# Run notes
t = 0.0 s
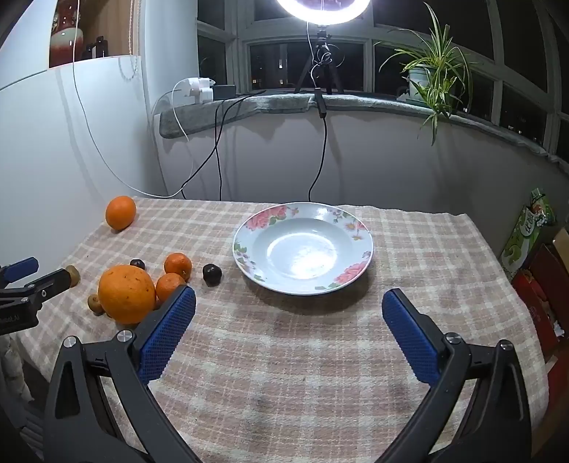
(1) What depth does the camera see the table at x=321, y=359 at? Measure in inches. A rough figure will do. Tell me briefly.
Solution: Maybe 7 inches.
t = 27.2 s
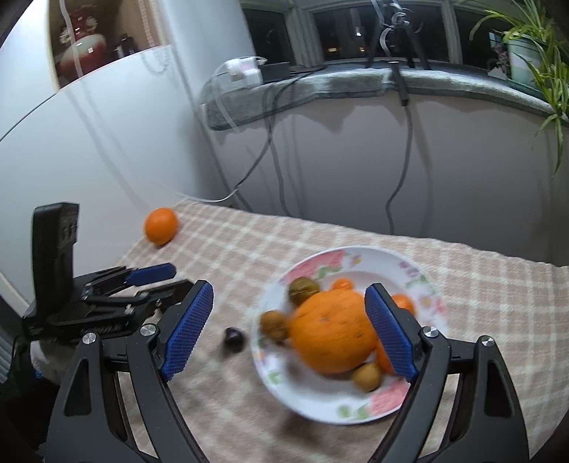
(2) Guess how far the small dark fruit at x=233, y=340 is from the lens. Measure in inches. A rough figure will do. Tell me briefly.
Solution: 8 inches.
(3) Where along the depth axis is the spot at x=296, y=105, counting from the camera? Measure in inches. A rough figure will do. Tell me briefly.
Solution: Somewhere near 14 inches.
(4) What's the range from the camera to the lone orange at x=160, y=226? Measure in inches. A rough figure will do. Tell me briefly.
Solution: About 15 inches from the camera.
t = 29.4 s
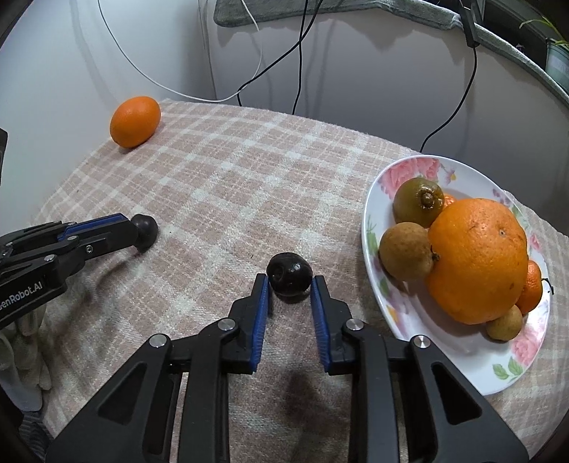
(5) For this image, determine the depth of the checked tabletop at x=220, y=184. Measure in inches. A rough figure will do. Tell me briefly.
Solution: The checked tabletop at x=220, y=184 sits about 7 inches away.
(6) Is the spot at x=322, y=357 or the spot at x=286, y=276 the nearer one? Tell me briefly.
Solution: The spot at x=322, y=357 is closer to the camera.
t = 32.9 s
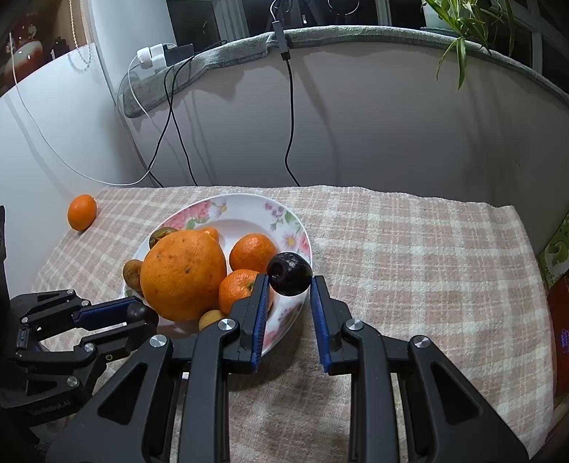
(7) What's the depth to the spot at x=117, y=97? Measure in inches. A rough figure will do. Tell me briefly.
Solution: 15 inches or so.
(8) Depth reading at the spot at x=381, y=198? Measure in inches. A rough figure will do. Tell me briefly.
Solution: Close to 9 inches.
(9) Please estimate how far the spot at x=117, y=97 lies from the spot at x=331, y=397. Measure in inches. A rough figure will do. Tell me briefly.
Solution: The distance is about 28 inches.
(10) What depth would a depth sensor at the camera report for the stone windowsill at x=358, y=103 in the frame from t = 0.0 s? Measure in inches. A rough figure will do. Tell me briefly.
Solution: I'd say 16 inches.
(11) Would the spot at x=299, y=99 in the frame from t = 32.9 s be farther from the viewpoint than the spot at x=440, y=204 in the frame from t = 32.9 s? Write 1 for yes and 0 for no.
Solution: 1
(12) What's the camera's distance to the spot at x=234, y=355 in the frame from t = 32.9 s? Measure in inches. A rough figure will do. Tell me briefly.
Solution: I'd say 3 inches.
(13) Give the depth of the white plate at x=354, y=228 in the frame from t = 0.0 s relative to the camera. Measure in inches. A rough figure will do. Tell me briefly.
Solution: I'd say 12 inches.
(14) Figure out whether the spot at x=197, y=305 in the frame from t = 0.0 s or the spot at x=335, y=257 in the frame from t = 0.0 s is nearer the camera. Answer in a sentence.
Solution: The nearer one is the spot at x=197, y=305 in the frame from t = 0.0 s.
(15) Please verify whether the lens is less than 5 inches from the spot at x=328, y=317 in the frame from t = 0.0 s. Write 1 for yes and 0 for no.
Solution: 0
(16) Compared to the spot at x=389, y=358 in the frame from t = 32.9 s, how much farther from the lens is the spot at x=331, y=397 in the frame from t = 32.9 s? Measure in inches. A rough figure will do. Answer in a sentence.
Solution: The spot at x=331, y=397 in the frame from t = 32.9 s sits 2 inches further back.
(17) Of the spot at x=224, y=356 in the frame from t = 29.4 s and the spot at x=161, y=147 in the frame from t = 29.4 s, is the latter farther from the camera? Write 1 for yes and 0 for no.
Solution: 1
